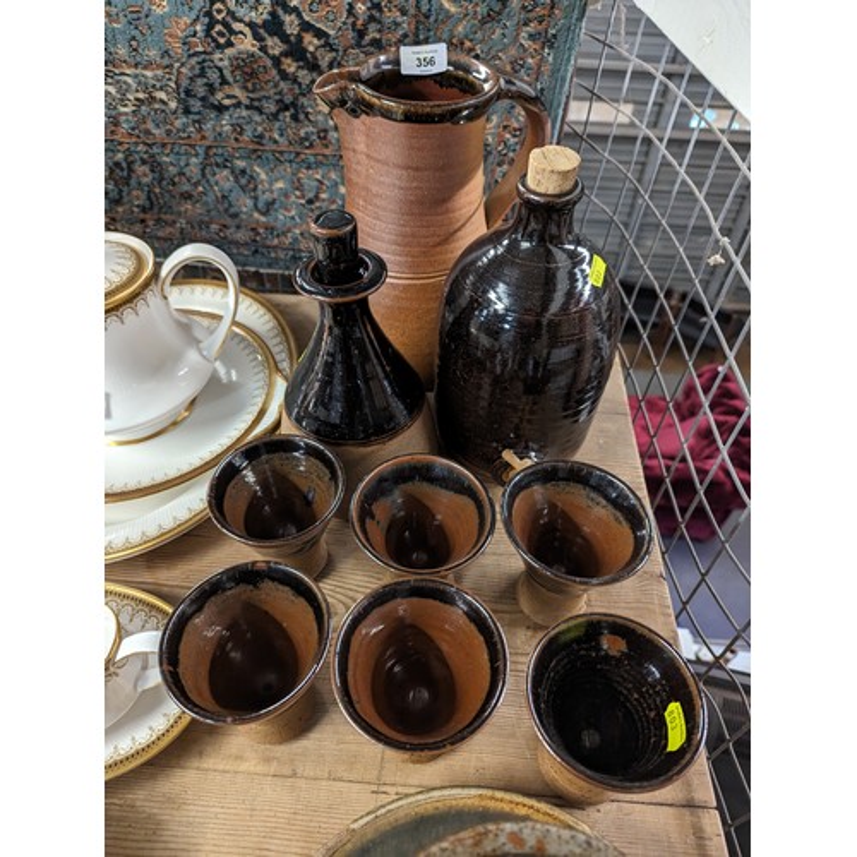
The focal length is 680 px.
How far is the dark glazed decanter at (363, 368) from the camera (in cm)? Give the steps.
Edge pixels: (317, 214), (394, 457)
Real span ≈ 21.4 cm
Span in pixels = √((394 − 317)² + (457 − 214)²) = 255 px
Depth = focal length × real span / span in pixels = 680 × 21.4 / 255 = 57.1 cm
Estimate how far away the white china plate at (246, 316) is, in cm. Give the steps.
Edge pixels: (172, 283), (295, 361)
Real span ≈ 17.4 cm
Span in pixels = √((295 − 172)² + (361 − 283)²) = 146 px
Depth = focal length × real span / span in pixels = 680 × 17.4 / 146 = 81.0 cm
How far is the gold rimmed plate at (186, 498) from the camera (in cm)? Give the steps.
Edge pixels: (104, 548), (280, 416)
Real span ≈ 19.9 cm
Span in pixels = √((280 − 104)² + (548 − 416)²) = 220 px
Depth = focal length × real span / span in pixels = 680 × 19.9 / 220 = 61.5 cm
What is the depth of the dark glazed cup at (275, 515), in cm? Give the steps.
Edge pixels: (217, 467), (334, 517)
Real span ≈ 10.5 cm
Span in pixels = √((334 − 217)² + (517 − 467)²) = 127 px
Depth = focal length × real span / span in pixels = 680 × 10.5 / 127 = 56.2 cm
